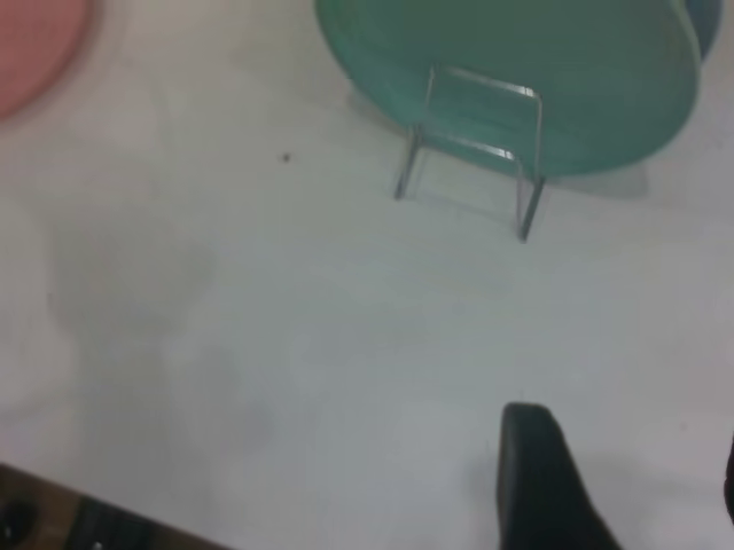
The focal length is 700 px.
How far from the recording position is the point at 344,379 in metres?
0.427

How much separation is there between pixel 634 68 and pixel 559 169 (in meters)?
0.094

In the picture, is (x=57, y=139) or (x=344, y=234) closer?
(x=344, y=234)

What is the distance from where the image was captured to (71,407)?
0.442m

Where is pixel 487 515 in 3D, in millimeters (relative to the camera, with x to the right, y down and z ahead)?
(72, 133, 398)

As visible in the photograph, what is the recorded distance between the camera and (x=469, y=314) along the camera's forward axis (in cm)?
42.9

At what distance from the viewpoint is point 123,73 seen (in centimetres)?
50.2

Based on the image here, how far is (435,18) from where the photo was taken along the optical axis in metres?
0.374

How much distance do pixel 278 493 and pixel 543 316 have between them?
0.625 feet

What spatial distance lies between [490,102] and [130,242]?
0.249 meters

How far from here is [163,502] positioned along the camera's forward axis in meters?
0.420

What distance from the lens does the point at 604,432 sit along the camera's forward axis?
15.86 inches

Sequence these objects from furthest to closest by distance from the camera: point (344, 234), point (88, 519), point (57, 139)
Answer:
1. point (88, 519)
2. point (57, 139)
3. point (344, 234)

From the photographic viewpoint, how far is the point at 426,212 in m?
0.450

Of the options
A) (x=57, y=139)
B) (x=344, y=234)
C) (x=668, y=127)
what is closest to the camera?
(x=668, y=127)

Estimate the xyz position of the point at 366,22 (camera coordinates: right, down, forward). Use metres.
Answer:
(0.003, -0.145, 0.393)

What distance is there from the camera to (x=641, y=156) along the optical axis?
1.236 ft

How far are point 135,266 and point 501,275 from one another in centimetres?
23.8

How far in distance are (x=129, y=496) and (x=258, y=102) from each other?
0.270 metres

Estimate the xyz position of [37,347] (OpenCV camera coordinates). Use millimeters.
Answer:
(-209, 43, 455)

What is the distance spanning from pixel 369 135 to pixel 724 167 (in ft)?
0.732

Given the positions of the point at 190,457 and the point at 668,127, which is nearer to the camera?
the point at 668,127
